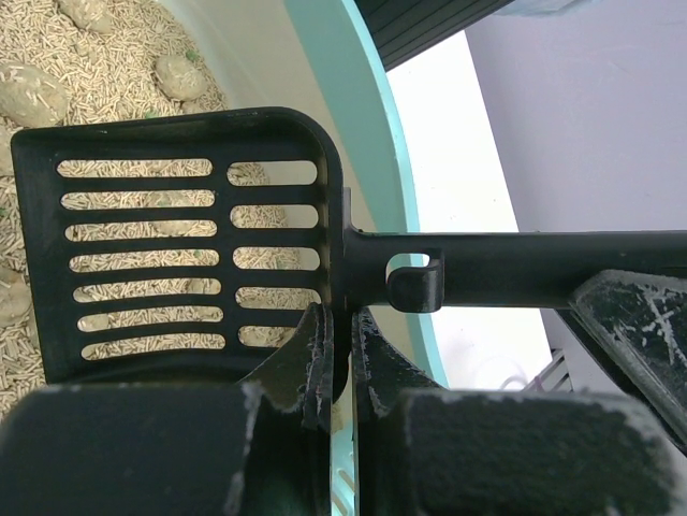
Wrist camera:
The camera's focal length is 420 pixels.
The scoop at <193, 214> has a depth from the camera of 158 mm.
The distance between the lens and the spot at pixel <652, 175> is 575 mm.
From where the picture was taken, the spot at pixel <649, 305> is about 106 mm away.
The distance separating the scoop at <193, 214> and the spot at pixel <10, 167> is roughly 144 mm.
